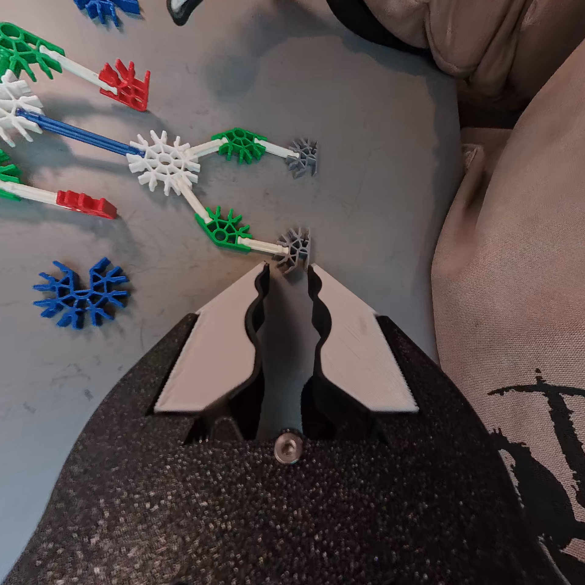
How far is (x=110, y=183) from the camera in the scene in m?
0.14

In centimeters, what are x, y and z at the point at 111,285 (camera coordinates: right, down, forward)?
(-9.6, -0.4, 13.1)

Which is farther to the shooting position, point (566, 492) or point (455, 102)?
point (455, 102)

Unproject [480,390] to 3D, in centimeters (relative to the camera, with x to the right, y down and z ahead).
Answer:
(12.7, 6.6, 16.6)

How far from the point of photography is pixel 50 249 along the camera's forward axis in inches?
4.94

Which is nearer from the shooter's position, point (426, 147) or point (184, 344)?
point (184, 344)

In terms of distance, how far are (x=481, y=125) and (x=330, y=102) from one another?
0.22 meters

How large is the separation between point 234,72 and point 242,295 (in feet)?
0.61

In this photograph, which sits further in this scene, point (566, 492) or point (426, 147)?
point (426, 147)

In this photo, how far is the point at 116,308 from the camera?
129 millimetres

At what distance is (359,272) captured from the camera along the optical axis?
0.18m

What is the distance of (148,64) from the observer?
0.16 meters

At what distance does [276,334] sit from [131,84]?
6.53 inches

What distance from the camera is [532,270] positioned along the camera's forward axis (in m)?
0.15

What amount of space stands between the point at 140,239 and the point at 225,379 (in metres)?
0.11

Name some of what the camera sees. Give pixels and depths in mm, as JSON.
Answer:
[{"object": "grey bench", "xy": [364, 158], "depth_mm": 207}, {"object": "loose blue plastic connector", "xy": [80, 292], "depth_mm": 122}, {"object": "small grey plastic fan-shaped connector", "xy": [294, 248], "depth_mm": 163}]

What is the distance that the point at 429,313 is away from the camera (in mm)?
195

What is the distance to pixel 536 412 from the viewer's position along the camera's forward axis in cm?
14.1
